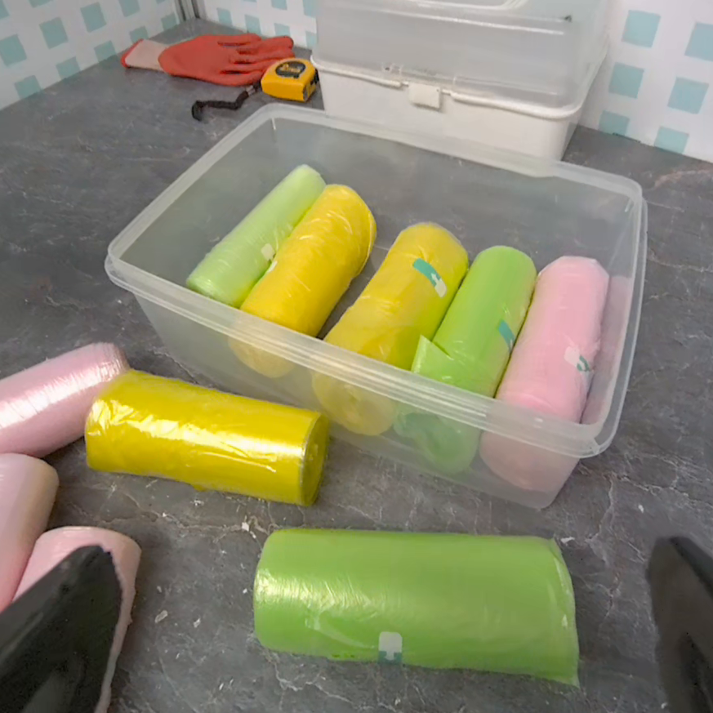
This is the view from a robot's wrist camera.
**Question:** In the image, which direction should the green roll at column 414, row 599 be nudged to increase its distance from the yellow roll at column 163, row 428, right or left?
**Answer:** right

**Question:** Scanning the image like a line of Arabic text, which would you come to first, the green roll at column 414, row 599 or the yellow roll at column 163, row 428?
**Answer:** the green roll

